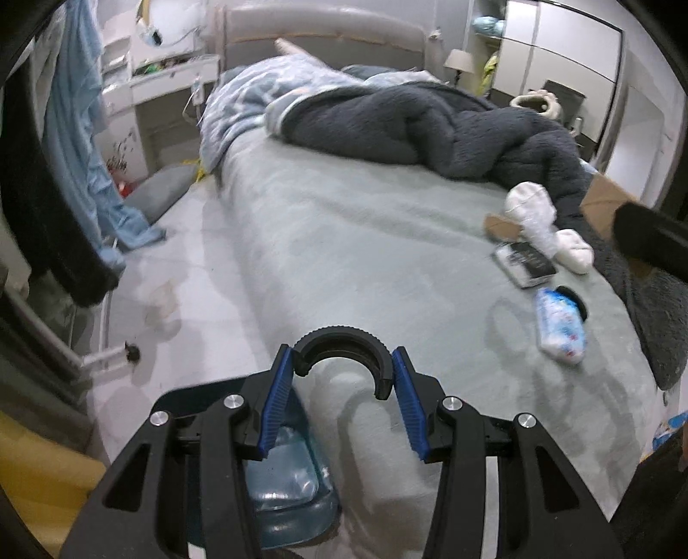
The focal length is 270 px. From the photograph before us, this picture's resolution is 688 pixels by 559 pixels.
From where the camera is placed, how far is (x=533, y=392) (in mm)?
150

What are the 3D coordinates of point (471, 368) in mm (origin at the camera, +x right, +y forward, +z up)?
(93, 168, -60)

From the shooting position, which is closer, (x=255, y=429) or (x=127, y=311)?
(x=255, y=429)

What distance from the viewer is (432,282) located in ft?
0.723

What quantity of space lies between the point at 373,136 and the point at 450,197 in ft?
0.477

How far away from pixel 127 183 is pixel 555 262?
5.805ft

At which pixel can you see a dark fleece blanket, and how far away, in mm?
[430, 129], 340 mm

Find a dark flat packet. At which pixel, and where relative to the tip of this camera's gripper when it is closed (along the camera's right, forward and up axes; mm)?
(525, 262), offset (186, 91, 57)

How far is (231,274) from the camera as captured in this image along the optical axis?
80.0cm

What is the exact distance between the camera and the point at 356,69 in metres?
1.258

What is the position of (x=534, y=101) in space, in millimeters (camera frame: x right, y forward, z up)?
(1366, 1149, 1302)

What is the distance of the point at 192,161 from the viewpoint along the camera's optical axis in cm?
124.9

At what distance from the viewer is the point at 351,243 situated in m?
0.257

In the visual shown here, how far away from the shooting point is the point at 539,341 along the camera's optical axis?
18.1 centimetres

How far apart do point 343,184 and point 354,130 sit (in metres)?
0.105

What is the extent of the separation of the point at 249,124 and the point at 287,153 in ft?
0.791

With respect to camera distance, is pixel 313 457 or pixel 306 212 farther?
pixel 313 457

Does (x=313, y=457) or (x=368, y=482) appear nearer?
(x=368, y=482)

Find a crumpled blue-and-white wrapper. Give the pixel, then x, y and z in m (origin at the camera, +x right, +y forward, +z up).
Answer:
[559,325], at (0.193, 0.173, -0.036)

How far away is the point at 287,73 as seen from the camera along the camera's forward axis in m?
0.675
